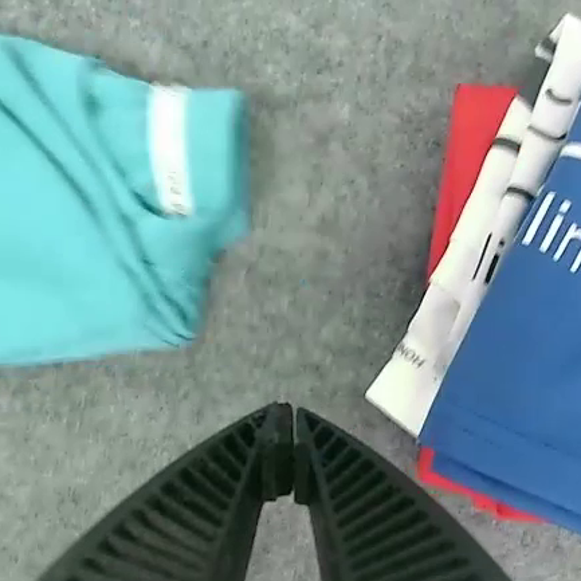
Query: Does hugging the left side of the frame give less or more clearance from the white shirt @ (x=468, y=297) than hugging the right side?
Result: more
Query: Someone directly in front of the camera, looking back at it, wants to face the white shirt @ (x=468, y=297). Should they turn right or left?
Result: left
Query: If the red shirt @ (x=462, y=176) were pushed directly toward the centre of the photo, which way would it move in the image, left or right?
Result: left
